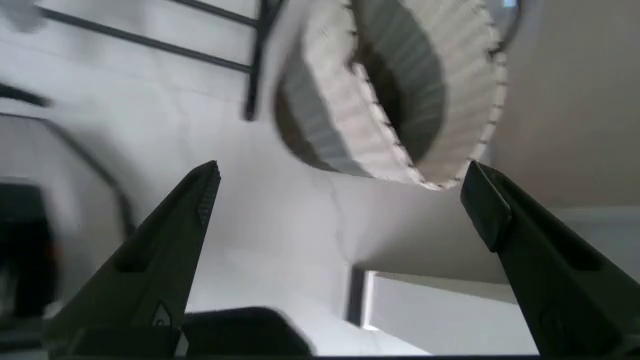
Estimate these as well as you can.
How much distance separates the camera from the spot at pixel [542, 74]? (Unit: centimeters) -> Approx. 106.2 centimeters.
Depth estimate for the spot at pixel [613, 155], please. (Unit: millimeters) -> Approx. 873 millimeters.
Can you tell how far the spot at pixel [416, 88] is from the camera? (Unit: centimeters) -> Approx. 78.8 centimeters.
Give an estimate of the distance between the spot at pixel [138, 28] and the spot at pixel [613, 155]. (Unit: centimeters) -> Approx. 127.8 centimeters.
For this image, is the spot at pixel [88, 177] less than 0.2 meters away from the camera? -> Nope.
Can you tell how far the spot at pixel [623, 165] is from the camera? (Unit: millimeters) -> Approx. 854 millimeters.
